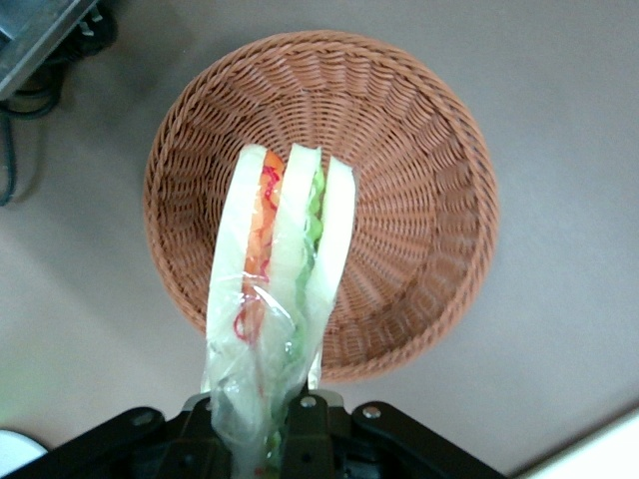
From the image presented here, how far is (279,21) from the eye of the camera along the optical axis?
13.04 inches

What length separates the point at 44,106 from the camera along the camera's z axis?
36.4cm

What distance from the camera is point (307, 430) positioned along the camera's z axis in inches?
3.89

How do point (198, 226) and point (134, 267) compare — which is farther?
point (134, 267)

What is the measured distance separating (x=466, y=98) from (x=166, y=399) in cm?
44.7

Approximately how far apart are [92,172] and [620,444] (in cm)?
60.2

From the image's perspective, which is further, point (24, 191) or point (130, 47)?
point (24, 191)

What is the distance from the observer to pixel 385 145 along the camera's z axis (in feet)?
1.095

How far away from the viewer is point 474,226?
308mm

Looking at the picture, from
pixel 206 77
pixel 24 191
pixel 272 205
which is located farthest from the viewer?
pixel 24 191

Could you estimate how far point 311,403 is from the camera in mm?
115

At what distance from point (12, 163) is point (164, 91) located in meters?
0.178

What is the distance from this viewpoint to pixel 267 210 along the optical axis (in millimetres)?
150

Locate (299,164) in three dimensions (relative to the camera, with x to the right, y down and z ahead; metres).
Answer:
(-0.010, -0.034, 0.166)

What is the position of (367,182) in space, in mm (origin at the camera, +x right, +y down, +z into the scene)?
(40, -55, 343)

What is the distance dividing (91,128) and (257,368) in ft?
1.167

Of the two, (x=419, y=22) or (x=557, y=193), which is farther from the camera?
(x=557, y=193)

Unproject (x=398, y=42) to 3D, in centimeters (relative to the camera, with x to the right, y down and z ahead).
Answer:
(6.5, -17.1, 32.6)

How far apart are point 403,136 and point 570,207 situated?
0.165m

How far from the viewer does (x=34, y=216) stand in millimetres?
403

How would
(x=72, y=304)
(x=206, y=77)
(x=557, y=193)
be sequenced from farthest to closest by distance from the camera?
(x=72, y=304), (x=557, y=193), (x=206, y=77)

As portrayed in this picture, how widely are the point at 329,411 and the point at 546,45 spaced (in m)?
0.344

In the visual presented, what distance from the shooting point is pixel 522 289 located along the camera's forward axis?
370 mm
